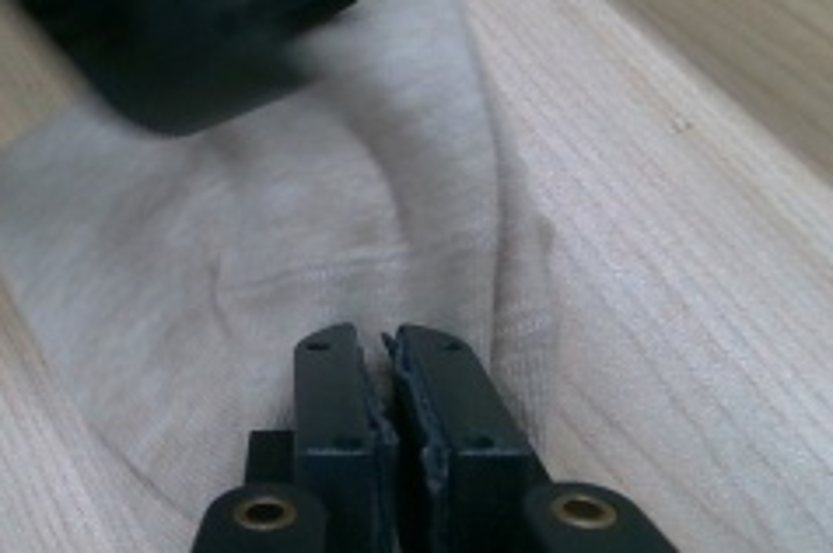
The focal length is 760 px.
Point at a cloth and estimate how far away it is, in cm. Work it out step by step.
Location: (334, 211)
Edges: (43, 347), (512, 163)
Size in pixels = √((512 - 43)² + (347 - 163)²) = 504 px
Real size ≈ 9.0 cm
Distance from the camera = focal length · real size / size in pixels = 760 · 9.0 / 504 = 13.6 cm
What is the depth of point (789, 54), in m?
0.134
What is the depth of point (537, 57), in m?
0.142
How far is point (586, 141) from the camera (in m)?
0.134
